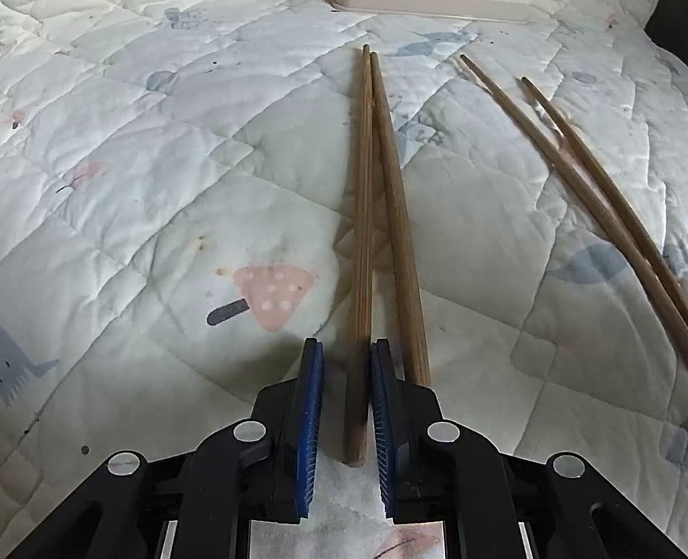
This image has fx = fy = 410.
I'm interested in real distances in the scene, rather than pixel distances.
Between the spot at pixel (x=567, y=144) and the spot at pixel (x=291, y=403), the distance is 206 millimetres.
The estimated depth of the spot at pixel (x=567, y=144) from the camera is 202 millimetres.
Depth-wise, the spot at pixel (x=71, y=73) exceeds the spot at pixel (x=291, y=403) by 124 millimetres.
Compared with the spot at pixel (x=90, y=148), the spot at pixel (x=294, y=85) is farther from the lens by 36 millimetres.
Given the spot at pixel (x=29, y=427) and the spot at pixel (x=187, y=90), the farther one from the lens is the spot at pixel (x=187, y=90).
